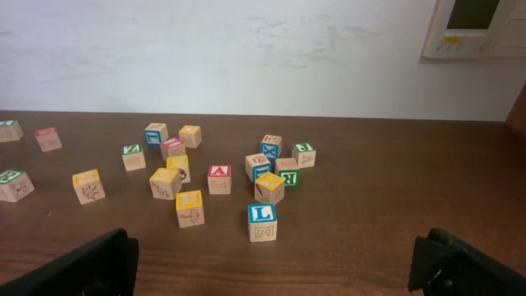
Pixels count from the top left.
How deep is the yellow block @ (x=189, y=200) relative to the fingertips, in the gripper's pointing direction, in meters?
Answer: ~0.194 meters
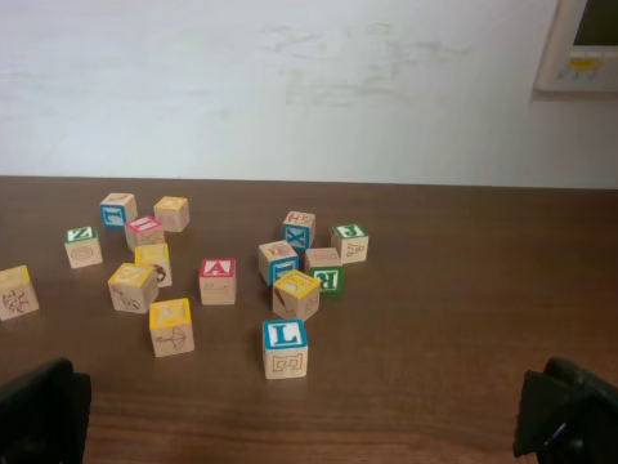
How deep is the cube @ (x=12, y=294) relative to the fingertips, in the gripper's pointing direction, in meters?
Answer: ~0.227 meters
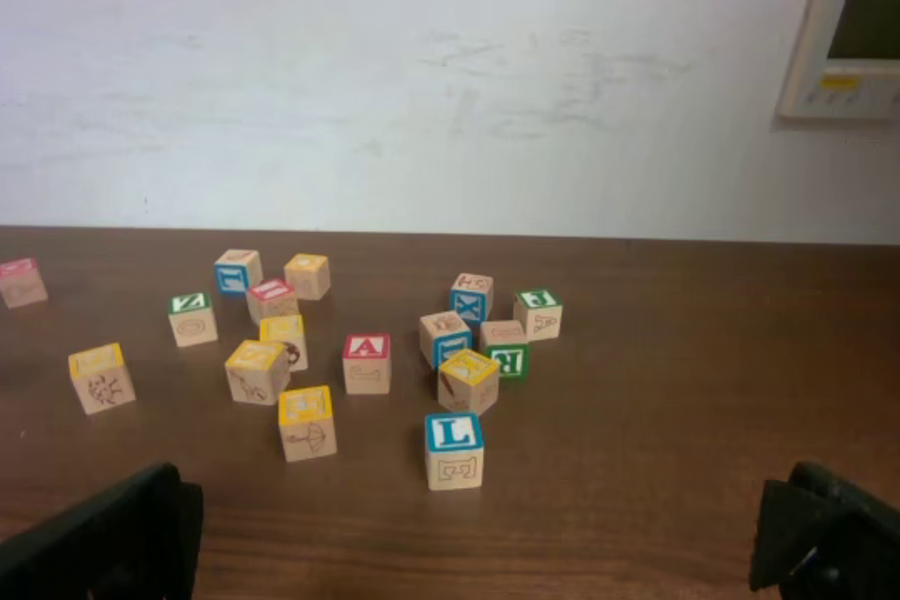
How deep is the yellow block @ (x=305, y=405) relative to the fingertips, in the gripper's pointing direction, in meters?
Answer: ~0.194 meters
